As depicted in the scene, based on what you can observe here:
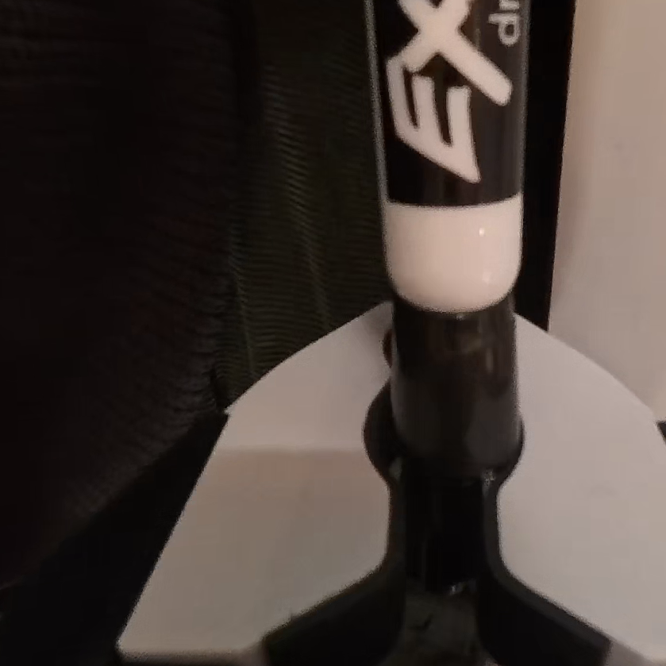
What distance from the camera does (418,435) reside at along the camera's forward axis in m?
0.09

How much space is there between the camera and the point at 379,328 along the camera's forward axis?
4.70 inches

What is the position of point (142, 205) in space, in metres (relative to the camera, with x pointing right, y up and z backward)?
(-0.046, 0.033, -0.179)

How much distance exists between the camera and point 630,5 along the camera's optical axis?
0.406 feet

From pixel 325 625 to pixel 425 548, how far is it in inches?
1.40

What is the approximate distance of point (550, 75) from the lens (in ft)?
0.45

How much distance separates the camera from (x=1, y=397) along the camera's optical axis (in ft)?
0.58

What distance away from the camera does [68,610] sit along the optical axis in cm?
7.3

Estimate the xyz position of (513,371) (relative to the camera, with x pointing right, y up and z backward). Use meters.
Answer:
(0.026, -0.005, -0.086)

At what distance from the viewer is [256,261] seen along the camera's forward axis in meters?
0.23

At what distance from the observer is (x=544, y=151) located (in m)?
0.14

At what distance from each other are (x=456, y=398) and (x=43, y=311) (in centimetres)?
12.1

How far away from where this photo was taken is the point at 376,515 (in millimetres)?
79

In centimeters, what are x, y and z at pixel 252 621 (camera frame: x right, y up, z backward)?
(-0.7, -3.0, -6.8)
